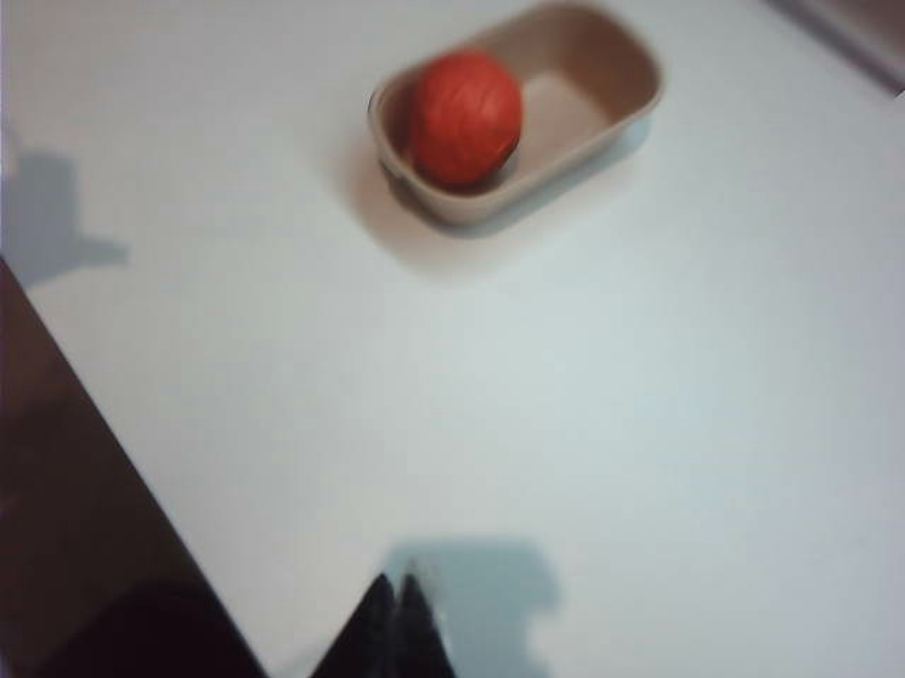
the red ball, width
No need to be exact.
around 7cm
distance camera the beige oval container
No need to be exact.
around 47cm
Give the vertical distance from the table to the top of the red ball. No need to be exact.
around 8cm
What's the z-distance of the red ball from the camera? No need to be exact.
around 38cm
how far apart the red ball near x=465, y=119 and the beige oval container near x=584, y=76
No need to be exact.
around 14cm
